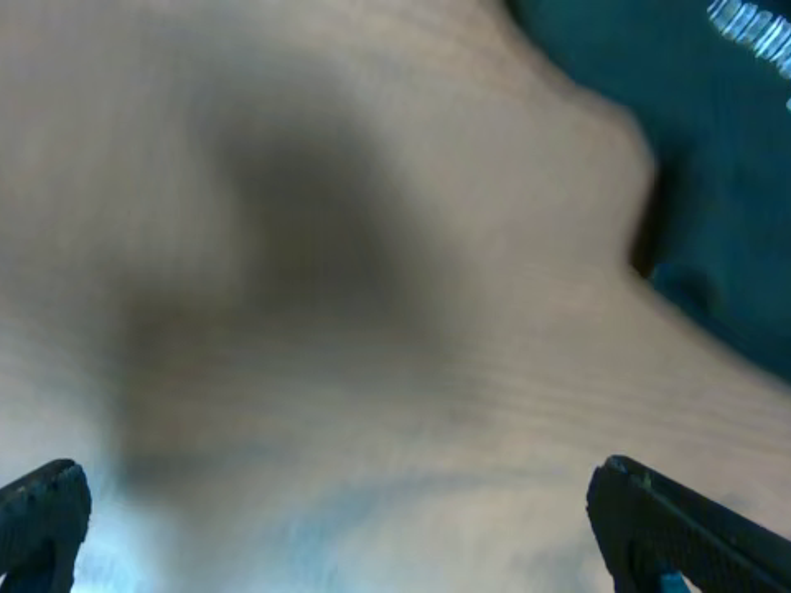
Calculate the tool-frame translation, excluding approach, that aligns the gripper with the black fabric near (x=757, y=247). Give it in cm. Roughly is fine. 22 to the right, 3 down
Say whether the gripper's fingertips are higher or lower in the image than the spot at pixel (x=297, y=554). higher
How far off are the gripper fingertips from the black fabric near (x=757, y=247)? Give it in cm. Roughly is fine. 30
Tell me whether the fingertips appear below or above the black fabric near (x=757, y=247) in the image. below
